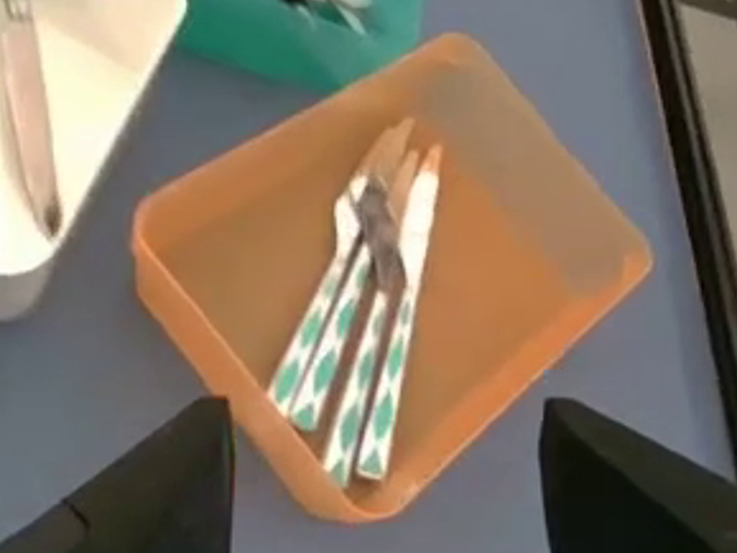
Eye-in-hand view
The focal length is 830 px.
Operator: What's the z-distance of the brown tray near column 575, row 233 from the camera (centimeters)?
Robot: About 52.3 centimeters.
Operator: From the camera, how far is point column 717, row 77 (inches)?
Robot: About 83.0 inches.
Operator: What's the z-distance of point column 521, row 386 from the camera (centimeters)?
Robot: About 43.7 centimeters.
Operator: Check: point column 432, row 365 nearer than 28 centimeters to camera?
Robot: No.
